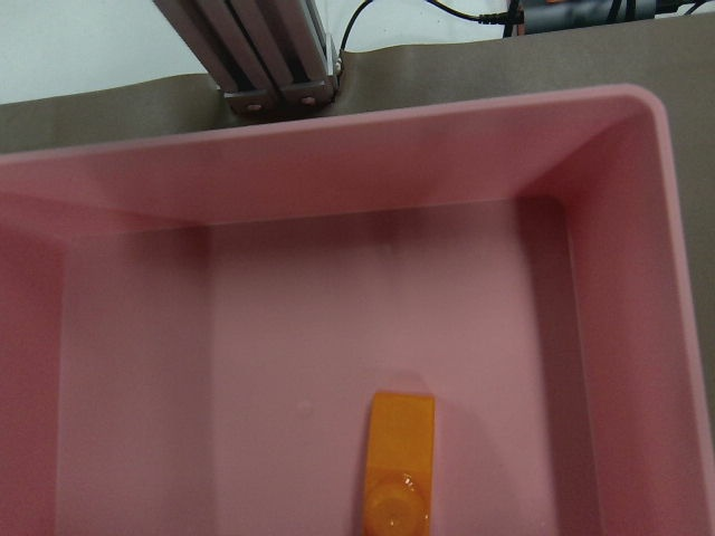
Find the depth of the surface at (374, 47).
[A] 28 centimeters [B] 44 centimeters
[B] 44 centimeters
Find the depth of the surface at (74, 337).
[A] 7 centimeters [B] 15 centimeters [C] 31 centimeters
[C] 31 centimeters
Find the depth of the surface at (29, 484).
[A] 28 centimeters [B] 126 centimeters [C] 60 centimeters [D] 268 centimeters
[A] 28 centimeters
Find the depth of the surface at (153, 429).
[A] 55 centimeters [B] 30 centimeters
[B] 30 centimeters
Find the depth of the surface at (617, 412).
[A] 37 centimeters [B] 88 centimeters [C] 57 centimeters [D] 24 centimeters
[D] 24 centimeters
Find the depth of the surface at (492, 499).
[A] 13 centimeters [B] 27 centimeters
[B] 27 centimeters
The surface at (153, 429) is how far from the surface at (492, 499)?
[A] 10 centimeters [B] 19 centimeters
[B] 19 centimeters
